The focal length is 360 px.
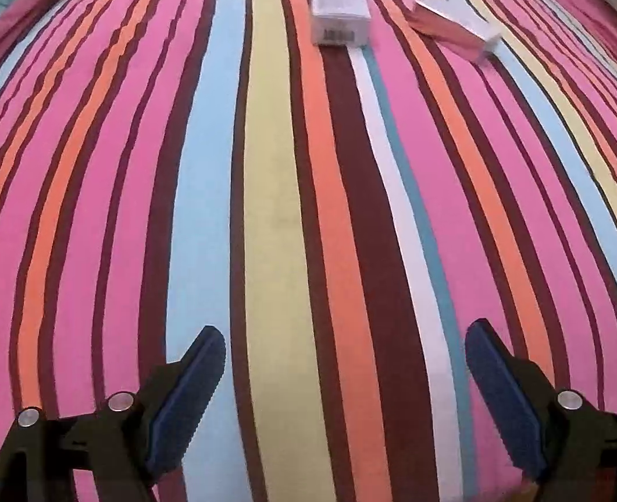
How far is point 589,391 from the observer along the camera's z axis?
150 millimetres

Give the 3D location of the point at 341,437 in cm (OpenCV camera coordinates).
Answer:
(1.3, 8.3, 14.4)

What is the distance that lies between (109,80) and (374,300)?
263 mm

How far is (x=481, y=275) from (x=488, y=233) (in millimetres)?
29

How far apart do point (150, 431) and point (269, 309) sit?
0.326 feet

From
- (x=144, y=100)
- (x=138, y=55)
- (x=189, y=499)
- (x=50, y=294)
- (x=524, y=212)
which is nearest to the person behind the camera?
(x=189, y=499)

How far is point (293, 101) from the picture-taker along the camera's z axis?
8.96 inches

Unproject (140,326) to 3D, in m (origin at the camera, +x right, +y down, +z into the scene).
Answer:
(-0.082, 0.036, 0.157)

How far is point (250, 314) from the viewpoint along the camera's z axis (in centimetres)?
16.2

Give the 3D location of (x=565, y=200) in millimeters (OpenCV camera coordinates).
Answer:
(182, -35, 206)

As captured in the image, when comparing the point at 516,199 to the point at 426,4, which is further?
the point at 426,4

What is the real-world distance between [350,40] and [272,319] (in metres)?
0.231

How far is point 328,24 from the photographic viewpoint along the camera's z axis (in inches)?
9.51

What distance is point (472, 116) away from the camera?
23.5cm

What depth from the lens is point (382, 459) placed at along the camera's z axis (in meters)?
0.140

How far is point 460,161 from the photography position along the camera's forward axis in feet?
0.699

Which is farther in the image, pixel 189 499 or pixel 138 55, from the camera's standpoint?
pixel 138 55

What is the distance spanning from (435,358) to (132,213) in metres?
0.176

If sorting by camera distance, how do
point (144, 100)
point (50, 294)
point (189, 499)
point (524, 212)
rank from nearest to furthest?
1. point (189, 499)
2. point (50, 294)
3. point (524, 212)
4. point (144, 100)

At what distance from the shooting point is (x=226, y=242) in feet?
0.584

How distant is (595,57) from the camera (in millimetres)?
347

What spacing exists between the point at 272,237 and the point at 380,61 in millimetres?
181

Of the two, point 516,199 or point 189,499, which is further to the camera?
point 516,199
